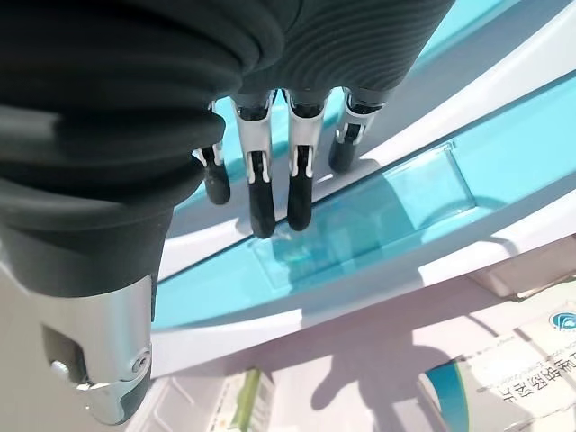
**Note to self: check how much farther the spot at (37, 334) is from the camera than the spot at (565, 36). I need it in m. Just the number.**
0.279

